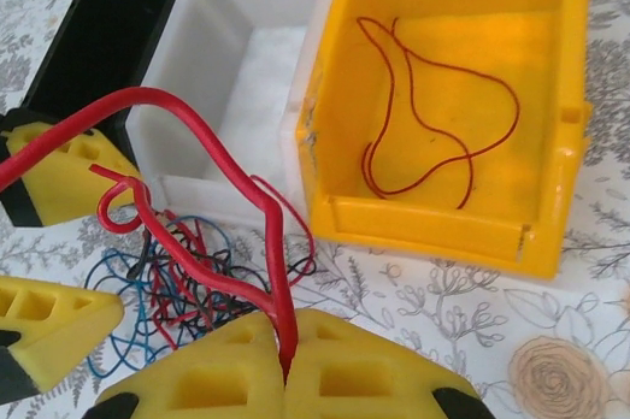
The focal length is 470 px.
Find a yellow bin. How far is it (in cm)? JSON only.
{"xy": [564, 86], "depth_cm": 19.0}
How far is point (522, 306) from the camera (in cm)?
23.2
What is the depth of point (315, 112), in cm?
23.5
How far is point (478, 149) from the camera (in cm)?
27.0
